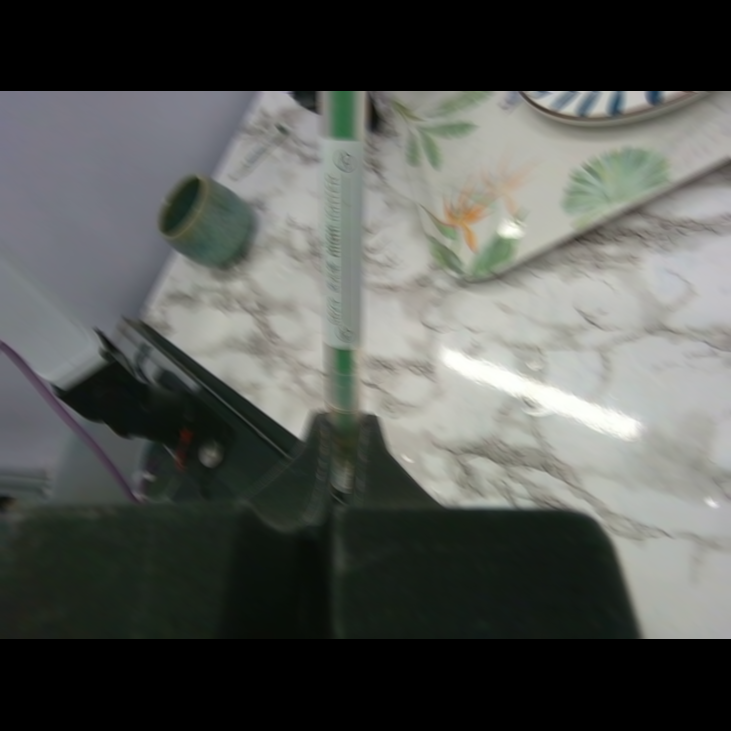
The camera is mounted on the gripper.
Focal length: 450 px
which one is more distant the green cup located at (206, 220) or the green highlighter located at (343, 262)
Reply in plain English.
Measured from the camera, the farther of the green cup located at (206, 220) and the green highlighter located at (343, 262) is the green cup.
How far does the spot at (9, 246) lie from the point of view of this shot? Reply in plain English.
The spot at (9, 246) sits 60.7 centimetres from the camera.
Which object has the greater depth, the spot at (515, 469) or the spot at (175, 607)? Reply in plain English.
Between the spot at (515, 469) and the spot at (175, 607), the more distant from the lens is the spot at (515, 469).
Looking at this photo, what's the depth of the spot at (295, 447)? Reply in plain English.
From the viewpoint of this photo, the spot at (295, 447) is 43.8 centimetres away.
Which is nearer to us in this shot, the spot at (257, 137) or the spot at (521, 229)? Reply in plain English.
Of the two, the spot at (257, 137) and the spot at (521, 229), the one nearest the camera is the spot at (521, 229).
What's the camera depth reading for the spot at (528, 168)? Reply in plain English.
From the lens, the spot at (528, 168) is about 37.7 centimetres away.
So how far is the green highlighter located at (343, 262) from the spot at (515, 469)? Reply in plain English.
The spot at (515, 469) lies at a distance from the green highlighter located at (343, 262) of about 25.2 centimetres.
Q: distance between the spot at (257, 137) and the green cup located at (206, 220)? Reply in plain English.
A string stretched from the spot at (257, 137) to the green cup located at (206, 220) would measure 22.7 centimetres.
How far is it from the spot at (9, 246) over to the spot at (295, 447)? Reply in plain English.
Measured point to point, the spot at (9, 246) and the spot at (295, 447) are 51.5 centimetres apart.
